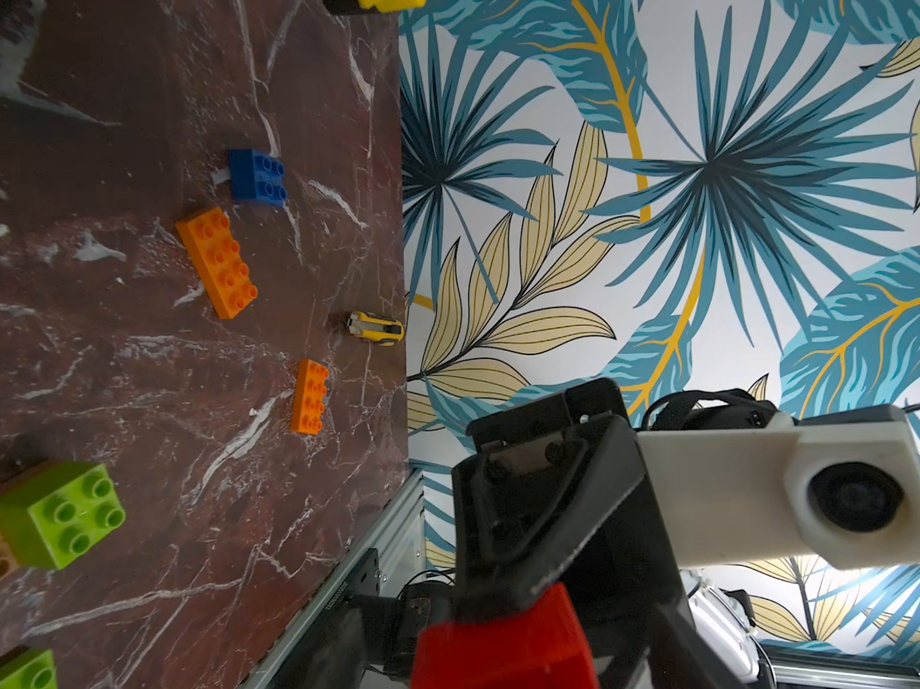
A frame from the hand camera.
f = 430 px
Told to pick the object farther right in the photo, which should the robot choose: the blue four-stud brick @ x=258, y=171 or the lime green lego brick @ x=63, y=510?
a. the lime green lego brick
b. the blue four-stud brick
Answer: b
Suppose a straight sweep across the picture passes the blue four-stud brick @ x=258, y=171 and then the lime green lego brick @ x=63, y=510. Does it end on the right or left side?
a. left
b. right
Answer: a
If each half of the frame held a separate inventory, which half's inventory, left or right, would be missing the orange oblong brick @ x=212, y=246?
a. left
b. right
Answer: b
